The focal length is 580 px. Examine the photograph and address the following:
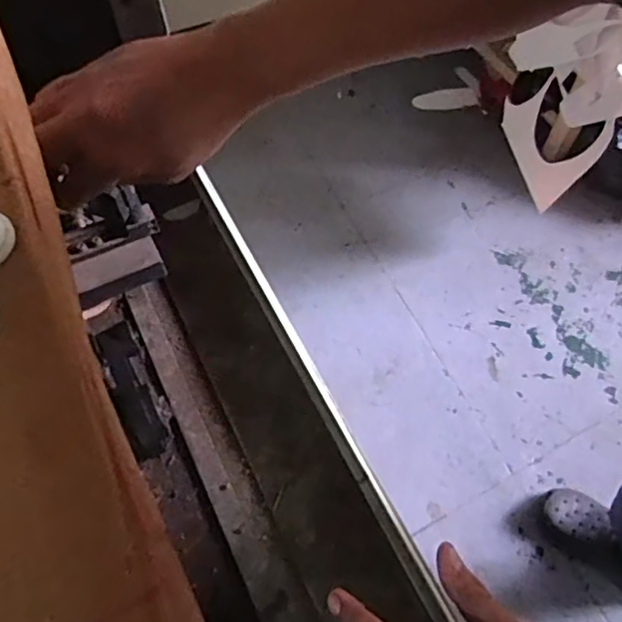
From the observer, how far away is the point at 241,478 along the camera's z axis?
19.97 inches

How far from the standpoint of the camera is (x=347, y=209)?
1.791m

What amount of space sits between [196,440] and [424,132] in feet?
5.931

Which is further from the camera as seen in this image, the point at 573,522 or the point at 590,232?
the point at 590,232

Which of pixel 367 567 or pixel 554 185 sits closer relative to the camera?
pixel 367 567

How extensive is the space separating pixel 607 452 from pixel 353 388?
648mm

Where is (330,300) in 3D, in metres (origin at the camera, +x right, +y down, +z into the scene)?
(0.057, -0.034, 1.599)

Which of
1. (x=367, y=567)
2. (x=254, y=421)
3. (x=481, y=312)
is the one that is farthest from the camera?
(x=481, y=312)

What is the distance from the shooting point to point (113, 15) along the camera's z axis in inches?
19.35

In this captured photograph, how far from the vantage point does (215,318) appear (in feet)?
1.885

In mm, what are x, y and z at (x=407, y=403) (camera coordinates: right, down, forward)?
(247, 228, 1477)

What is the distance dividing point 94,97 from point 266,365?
0.294 metres

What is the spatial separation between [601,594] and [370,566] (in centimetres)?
108.3

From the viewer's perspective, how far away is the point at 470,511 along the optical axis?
1.365 m

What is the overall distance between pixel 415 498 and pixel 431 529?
0.072 metres

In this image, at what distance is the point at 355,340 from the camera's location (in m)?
1.544

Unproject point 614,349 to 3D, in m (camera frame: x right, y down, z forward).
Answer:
(0.845, 0.105, 1.557)

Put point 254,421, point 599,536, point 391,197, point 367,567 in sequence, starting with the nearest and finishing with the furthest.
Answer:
point 367,567
point 254,421
point 599,536
point 391,197

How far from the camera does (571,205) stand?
1849mm

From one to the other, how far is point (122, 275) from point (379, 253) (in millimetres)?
1247

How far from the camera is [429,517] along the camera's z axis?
53.24 inches

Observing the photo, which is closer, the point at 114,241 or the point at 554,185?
the point at 114,241

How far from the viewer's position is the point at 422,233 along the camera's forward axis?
171.2cm
